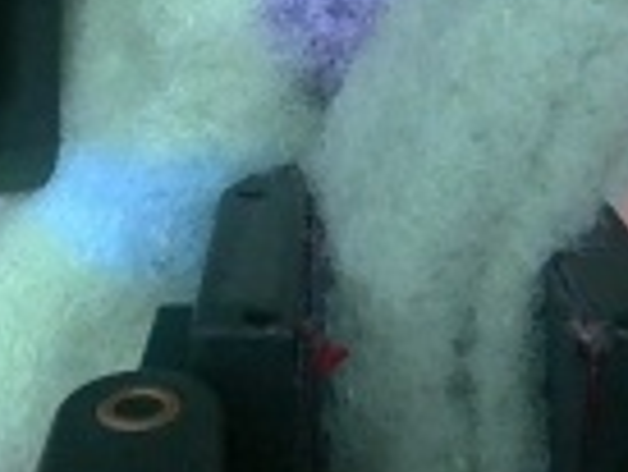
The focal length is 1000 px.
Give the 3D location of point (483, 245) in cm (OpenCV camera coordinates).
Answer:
(1.5, 0.1, 8.6)

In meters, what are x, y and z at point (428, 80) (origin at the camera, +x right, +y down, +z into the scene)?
(0.010, -0.014, 0.088)

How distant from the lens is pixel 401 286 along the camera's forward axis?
0.086 m

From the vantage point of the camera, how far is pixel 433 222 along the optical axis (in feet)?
0.280

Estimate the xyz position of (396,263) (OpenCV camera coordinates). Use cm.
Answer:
(0.7, 0.2, 8.6)

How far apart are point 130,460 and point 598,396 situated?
3.4cm

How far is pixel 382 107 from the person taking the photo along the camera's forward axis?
0.092m

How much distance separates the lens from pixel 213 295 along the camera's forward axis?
0.255 ft

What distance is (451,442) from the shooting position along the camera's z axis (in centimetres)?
8.4

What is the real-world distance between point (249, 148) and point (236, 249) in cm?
1.8

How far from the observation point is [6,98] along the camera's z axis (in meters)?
0.087

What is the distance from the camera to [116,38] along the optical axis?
0.094 meters

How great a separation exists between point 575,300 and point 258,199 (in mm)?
31

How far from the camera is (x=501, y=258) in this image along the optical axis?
0.282ft

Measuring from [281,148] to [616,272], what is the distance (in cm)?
3.6

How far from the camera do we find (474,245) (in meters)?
0.086

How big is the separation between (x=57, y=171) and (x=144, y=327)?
1.7cm
